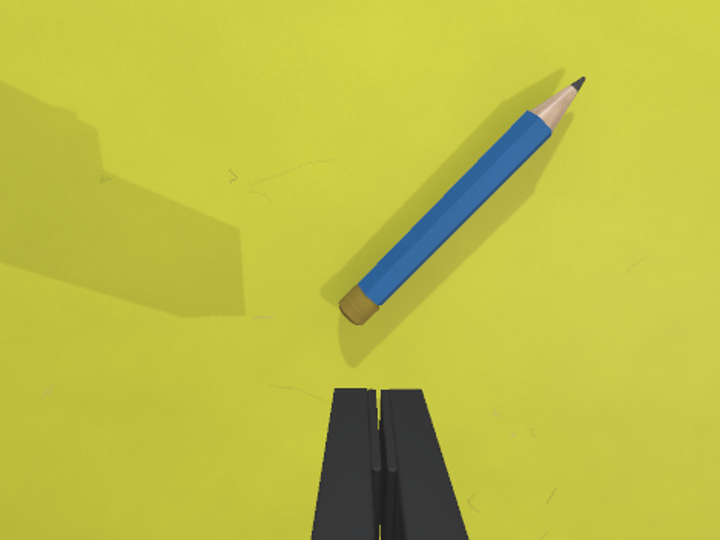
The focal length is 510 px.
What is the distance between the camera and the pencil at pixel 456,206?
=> ~133 mm.
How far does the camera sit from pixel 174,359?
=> ~151 mm.
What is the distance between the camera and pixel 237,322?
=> ~148 mm.
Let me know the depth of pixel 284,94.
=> ~129 mm.
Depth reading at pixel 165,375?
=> ~152 mm.
